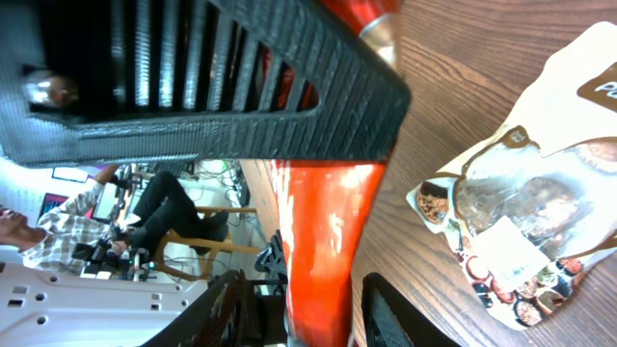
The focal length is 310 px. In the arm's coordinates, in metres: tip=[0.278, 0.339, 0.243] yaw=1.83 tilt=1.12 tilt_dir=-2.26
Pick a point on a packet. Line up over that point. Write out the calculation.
Packet: pixel (517, 201)
Spot straight below the gripper: (545, 295)
Error right in the picture ≈ -0.002 m
Error up in the picture ≈ 0.072 m
Picture right, in the arm's axes = (cos(yaw), sin(yaw)) = (cos(1.83), sin(1.83)) = (-0.256, 0.967)
Picture up, in the arm's axes = (-sin(yaw), cos(yaw)) = (-0.967, -0.256)
Move = error right × picture right + error up × picture up = -0.002 × (-0.256, 0.967) + 0.072 × (-0.967, -0.256) = (-0.069, -0.020) m
Goal = tip + move = (0.278, 0.339) + (-0.069, -0.020) = (0.209, 0.319) m
Distance to move = √((-0.069)² + (-0.020)²) = 0.072 m
Lined up before the move (within 0.02 m)? 0.072 ≥ 0.02, so no
